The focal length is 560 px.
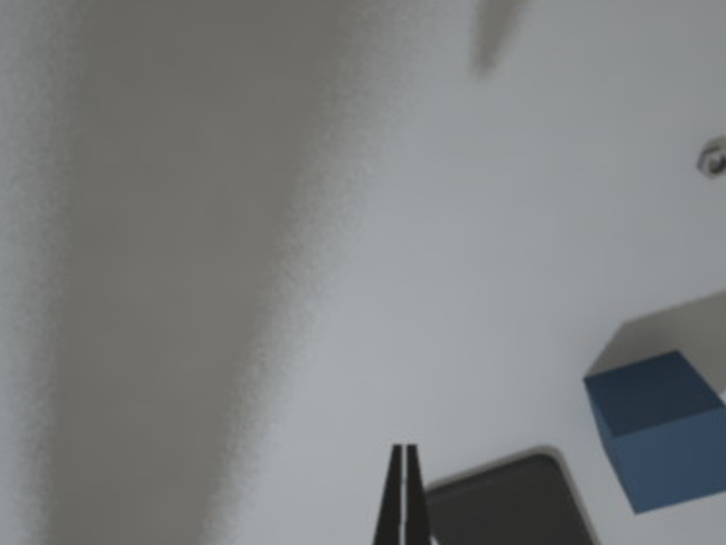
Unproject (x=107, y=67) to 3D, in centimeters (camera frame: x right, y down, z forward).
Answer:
(-8.8, -7.0, 20.6)

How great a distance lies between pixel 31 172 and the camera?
0.728 feet

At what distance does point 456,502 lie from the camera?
0.259 meters

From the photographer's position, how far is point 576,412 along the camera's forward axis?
246mm

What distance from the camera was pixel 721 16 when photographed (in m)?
0.185

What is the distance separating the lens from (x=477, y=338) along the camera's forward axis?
0.235 meters

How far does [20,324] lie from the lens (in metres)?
0.247

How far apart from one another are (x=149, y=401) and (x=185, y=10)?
16.2cm

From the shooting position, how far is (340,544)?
28.5cm

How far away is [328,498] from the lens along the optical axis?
27.4 centimetres

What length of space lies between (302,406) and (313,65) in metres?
0.143

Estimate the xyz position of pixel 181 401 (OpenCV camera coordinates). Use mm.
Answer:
(-82, 59, 257)

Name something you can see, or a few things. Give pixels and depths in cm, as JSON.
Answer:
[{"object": "nut", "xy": [723, 164], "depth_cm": 20.0}, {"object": "block", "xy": [664, 431], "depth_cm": 19.8}]
